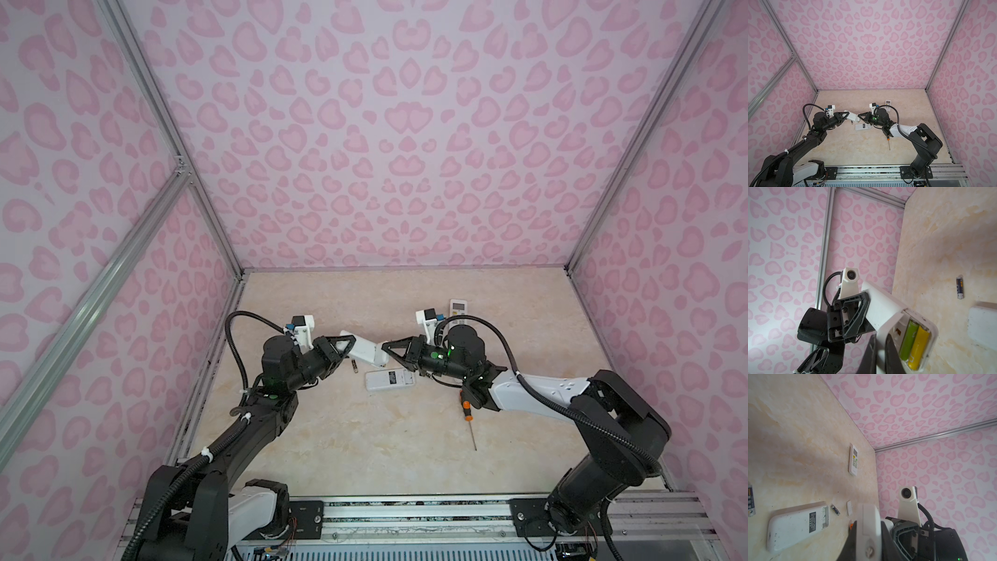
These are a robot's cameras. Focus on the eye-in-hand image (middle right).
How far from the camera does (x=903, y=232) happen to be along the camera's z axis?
20.89 inches

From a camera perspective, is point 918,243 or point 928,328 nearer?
point 928,328

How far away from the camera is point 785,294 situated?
1.949 ft

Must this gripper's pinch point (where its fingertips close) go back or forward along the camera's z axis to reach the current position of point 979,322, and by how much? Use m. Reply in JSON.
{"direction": "forward", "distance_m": 0.061}

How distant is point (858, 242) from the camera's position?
0.622 metres

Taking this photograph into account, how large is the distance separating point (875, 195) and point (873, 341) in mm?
700

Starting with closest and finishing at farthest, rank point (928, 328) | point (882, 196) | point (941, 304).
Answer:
1. point (928, 328)
2. point (941, 304)
3. point (882, 196)

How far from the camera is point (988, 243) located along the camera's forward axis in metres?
0.170

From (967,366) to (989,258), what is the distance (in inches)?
7.33

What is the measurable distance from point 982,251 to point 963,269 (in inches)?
1.67

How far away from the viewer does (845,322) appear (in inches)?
7.48

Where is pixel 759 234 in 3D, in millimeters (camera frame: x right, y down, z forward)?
(-548, -210, 552)

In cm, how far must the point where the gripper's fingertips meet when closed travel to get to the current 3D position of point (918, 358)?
4.2

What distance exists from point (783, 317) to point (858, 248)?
21.11 inches

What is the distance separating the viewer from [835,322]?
198mm

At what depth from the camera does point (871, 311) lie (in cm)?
15.5

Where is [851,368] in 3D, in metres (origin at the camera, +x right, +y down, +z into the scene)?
(-0.132, 0.528, 0.682)

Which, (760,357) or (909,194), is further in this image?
(760,357)

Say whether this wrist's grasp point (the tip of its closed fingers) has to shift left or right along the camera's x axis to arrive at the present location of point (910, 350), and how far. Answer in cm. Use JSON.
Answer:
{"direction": "right", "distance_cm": 3.2}

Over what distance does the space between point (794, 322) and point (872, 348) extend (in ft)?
2.326

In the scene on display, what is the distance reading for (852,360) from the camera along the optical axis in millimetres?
678

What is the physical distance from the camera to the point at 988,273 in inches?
6.50

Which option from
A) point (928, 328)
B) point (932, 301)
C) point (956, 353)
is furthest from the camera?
point (932, 301)

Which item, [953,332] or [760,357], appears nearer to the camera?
[953,332]

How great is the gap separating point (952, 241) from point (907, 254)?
231 mm

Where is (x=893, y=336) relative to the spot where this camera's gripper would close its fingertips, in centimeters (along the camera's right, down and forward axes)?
(1.5, 0.0, 0.5)

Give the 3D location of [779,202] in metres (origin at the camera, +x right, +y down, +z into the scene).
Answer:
(-0.454, -0.357, 0.549)
